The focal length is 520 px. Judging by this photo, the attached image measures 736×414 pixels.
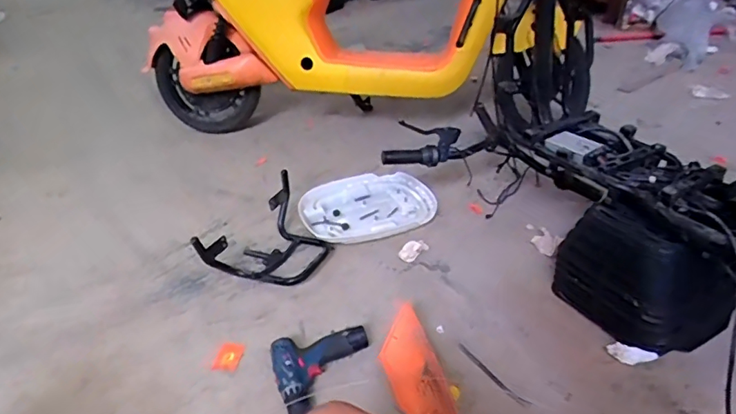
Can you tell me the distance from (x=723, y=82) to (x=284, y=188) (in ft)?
7.085

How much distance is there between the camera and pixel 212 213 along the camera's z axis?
4.711ft

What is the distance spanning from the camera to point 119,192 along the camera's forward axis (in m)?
1.527

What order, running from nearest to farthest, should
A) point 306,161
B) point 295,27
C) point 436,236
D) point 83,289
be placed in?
point 83,289
point 436,236
point 295,27
point 306,161

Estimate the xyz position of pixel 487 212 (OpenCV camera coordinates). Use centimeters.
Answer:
(32.6, 1.6, 142.2)

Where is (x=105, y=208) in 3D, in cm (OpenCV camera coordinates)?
(-72.4, 0.5, 144.2)

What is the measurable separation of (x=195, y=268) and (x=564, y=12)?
100.6 cm

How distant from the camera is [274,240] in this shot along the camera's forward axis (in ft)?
4.367

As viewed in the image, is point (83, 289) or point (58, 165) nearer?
point (83, 289)

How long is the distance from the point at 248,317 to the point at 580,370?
26.97 inches

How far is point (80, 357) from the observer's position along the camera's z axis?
1.042 m

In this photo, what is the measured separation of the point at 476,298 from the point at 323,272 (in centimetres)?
35.4

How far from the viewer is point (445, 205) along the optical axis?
4.701 feet

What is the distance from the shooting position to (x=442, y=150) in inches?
49.90

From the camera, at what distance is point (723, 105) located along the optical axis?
7.218 feet

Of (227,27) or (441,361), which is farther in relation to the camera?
(227,27)

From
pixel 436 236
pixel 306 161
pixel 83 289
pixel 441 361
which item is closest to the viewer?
pixel 441 361

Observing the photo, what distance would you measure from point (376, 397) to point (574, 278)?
479 mm

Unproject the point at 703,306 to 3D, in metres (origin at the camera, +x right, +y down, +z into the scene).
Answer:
(0.641, 0.191, 0.998)

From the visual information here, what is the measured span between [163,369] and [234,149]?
2.989ft

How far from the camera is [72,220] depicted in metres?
1.418

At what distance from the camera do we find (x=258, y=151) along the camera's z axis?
1667 mm

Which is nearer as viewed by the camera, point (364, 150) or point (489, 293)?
point (489, 293)
